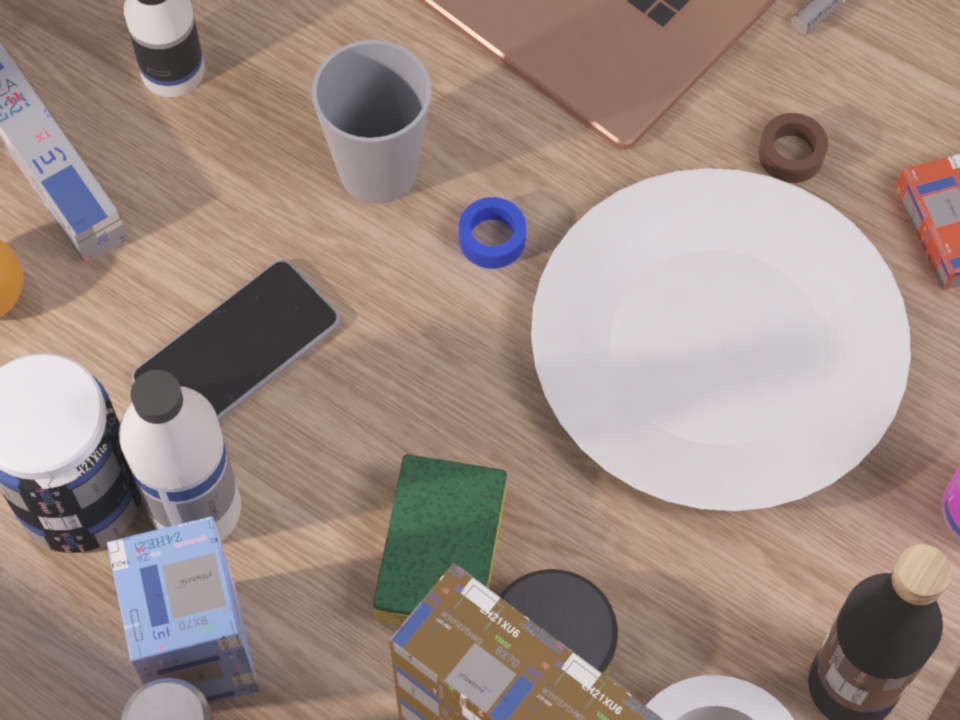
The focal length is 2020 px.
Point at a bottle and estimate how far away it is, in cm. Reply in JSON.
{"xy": [178, 454], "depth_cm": 124.0}
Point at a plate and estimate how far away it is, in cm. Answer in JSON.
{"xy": [721, 339], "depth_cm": 143.6}
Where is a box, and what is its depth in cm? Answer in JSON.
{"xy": [183, 609], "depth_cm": 122.1}
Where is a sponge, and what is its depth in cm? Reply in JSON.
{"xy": [437, 530], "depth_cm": 134.4}
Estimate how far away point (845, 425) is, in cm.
139.7
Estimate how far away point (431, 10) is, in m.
1.554
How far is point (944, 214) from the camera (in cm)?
145.2
